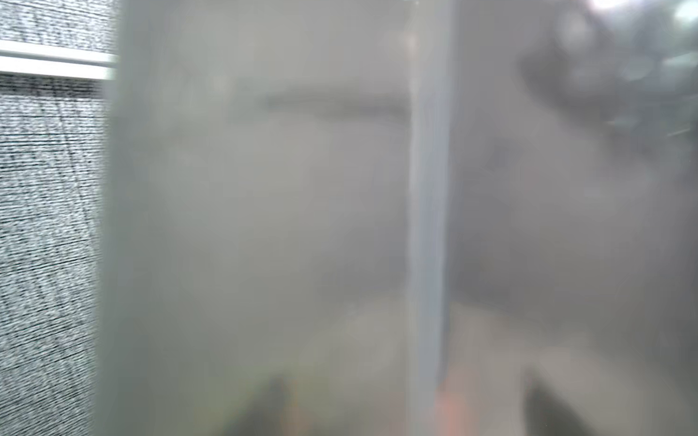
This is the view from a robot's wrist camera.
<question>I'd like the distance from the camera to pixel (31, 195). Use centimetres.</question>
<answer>I'd say 42.7 centimetres.</answer>
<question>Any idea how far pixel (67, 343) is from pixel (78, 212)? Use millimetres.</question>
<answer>It's about 161 millimetres.</answer>
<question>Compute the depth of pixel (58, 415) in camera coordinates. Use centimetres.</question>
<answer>Its depth is about 47.9 centimetres.</answer>
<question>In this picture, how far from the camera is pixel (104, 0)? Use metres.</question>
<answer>I'd say 0.425 metres.</answer>
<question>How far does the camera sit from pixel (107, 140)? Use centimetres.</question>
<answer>Around 37.5 centimetres.</answer>
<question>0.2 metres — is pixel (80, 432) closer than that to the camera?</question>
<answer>nope</answer>
